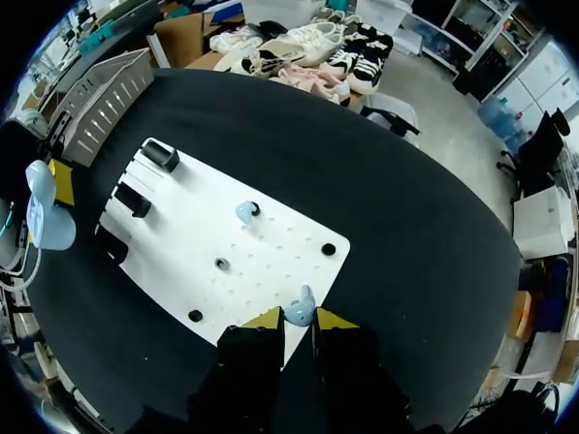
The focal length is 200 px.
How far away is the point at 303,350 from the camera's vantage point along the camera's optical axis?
0.171 m

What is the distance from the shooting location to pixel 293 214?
0.199 metres

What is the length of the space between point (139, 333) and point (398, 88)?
2.024 meters

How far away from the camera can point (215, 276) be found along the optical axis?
0.182 meters

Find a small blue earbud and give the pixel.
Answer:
(301,306)

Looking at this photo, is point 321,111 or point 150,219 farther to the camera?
point 321,111

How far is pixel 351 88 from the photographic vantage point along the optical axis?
1.815ft

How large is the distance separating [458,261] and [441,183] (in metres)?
0.110

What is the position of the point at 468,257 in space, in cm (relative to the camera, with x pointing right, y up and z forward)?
(25.0, -5.1, 20.0)

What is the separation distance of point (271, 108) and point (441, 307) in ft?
1.110

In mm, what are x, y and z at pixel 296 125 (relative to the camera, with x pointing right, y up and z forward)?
(7, 115, 237)

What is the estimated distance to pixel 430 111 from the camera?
127.4 centimetres

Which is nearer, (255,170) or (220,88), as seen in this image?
(255,170)

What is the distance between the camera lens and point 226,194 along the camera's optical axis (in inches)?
8.00

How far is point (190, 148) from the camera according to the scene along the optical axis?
0.745ft

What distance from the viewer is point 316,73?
0.503 metres

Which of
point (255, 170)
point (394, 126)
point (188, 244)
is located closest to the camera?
point (188, 244)

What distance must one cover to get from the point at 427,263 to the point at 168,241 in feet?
0.958
